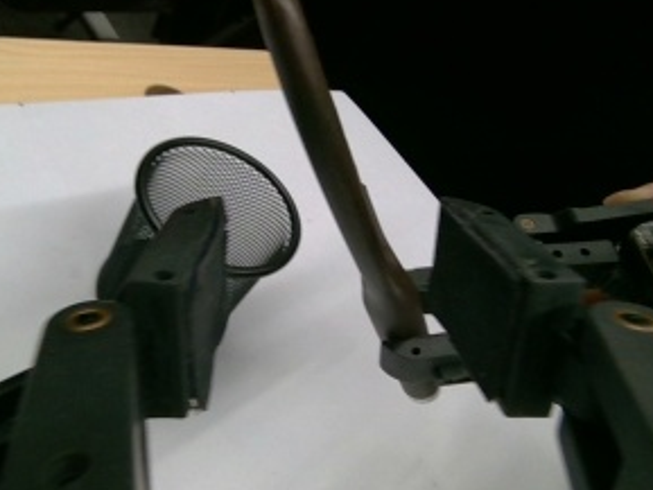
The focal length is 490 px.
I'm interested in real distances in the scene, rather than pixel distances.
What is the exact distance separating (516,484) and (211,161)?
0.333m

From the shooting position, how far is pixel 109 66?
1.456 ft

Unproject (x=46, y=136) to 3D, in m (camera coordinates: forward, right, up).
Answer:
(0.332, -0.197, 0.076)

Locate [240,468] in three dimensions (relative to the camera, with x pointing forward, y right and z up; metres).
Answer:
(0.275, -0.049, -0.126)

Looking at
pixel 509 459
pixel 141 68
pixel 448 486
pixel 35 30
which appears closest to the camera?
pixel 448 486

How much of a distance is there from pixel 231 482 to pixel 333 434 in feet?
0.257

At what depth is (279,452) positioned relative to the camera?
11.55 inches

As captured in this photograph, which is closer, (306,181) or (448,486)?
(448,486)

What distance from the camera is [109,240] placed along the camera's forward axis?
313 mm

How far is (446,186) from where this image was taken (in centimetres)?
122.3

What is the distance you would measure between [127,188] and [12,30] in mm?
1252

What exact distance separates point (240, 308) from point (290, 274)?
2.32 inches

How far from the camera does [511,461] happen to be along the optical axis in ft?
1.309

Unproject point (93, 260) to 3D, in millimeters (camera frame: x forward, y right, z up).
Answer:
(297, -145, -10)

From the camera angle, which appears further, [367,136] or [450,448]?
[367,136]

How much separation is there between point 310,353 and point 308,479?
0.085 m

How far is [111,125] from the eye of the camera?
0.372 meters

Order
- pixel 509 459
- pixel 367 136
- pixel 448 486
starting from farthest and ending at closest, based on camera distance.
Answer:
pixel 367 136
pixel 509 459
pixel 448 486

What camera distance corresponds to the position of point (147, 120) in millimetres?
397

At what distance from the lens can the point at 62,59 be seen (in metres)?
0.415

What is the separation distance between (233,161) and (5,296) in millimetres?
145

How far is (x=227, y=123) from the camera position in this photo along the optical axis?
451 millimetres

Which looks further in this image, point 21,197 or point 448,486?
point 448,486
